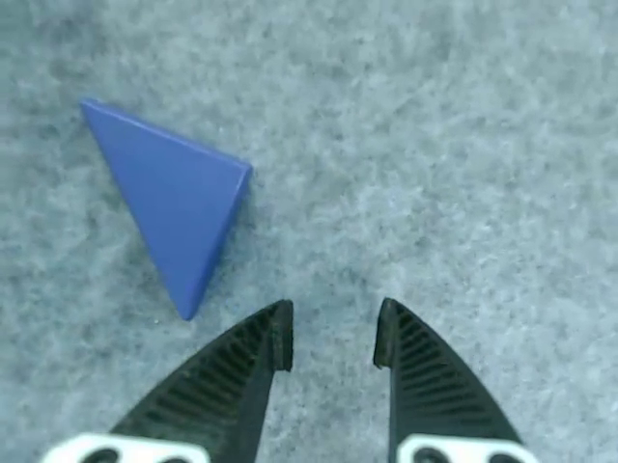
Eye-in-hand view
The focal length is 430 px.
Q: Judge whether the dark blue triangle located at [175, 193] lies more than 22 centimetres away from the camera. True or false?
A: false
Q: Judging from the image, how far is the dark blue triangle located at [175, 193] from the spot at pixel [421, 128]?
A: 7 centimetres
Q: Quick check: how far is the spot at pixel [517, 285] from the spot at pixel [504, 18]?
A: 7 centimetres
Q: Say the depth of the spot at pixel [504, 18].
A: 12 centimetres
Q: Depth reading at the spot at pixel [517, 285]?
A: 13 centimetres
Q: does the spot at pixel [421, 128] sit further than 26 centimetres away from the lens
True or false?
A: false
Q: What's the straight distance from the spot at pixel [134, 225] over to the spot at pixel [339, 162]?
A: 6 centimetres
